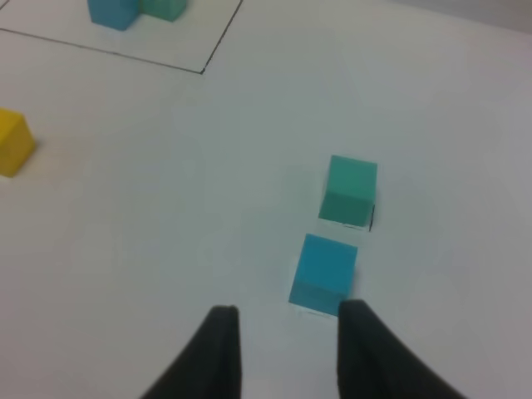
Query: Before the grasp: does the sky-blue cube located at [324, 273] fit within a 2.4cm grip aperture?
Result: no
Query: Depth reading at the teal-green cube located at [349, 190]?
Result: Roughly 40.5cm.
